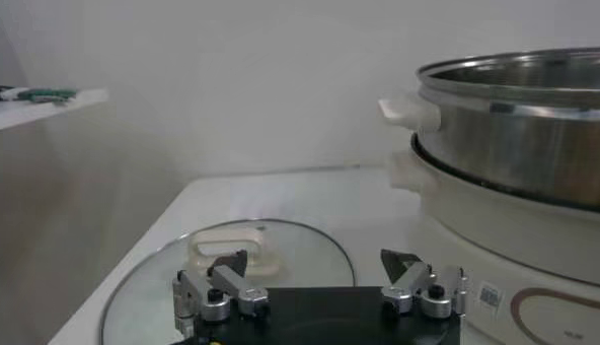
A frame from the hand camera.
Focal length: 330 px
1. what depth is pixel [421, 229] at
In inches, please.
Around 13.5 inches
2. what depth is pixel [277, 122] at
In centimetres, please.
Around 66.9 centimetres
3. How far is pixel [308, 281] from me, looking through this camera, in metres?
Around 0.384 metres
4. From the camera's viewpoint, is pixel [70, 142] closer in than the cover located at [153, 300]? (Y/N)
N
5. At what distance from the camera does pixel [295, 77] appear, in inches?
Around 25.0 inches
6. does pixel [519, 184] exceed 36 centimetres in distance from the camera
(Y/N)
N
